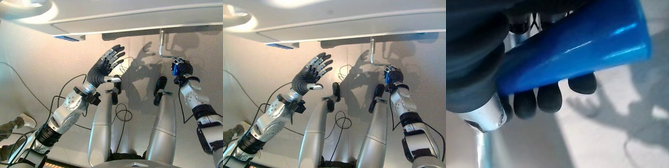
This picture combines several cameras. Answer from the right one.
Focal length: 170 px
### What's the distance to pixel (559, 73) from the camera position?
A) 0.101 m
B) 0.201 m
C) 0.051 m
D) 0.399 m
A)

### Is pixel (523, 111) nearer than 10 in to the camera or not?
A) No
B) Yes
B)

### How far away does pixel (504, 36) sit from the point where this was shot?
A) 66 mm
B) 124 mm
A)

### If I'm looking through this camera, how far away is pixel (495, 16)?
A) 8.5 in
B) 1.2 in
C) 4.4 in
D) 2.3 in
D)

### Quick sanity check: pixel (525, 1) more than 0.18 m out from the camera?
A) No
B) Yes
A)

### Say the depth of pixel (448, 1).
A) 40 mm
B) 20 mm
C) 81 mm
A)

